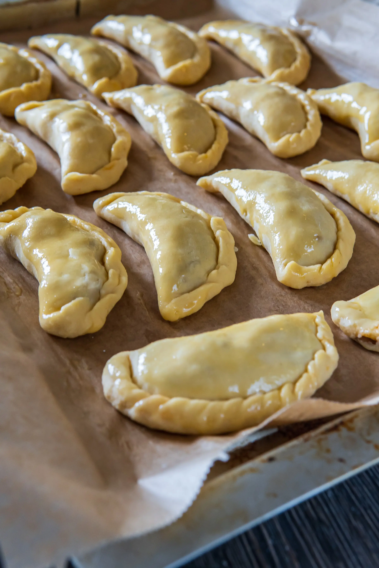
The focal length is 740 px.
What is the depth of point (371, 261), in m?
0.47
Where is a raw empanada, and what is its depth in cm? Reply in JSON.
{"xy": [223, 375], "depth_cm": 37.5}
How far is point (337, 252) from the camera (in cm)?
45.8
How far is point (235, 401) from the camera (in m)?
0.37
